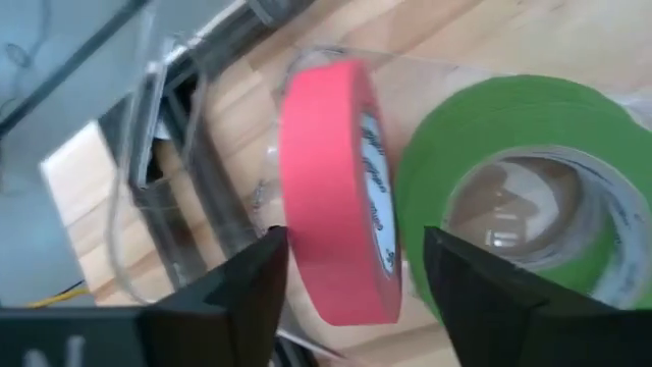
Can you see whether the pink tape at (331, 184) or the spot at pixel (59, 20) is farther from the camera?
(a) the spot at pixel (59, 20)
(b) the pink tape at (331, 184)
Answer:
(a)
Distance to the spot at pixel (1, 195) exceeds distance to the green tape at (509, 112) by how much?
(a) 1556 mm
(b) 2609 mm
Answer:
(a)
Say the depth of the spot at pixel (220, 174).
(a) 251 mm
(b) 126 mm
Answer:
(a)
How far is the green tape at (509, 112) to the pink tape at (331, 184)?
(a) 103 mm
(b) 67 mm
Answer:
(a)
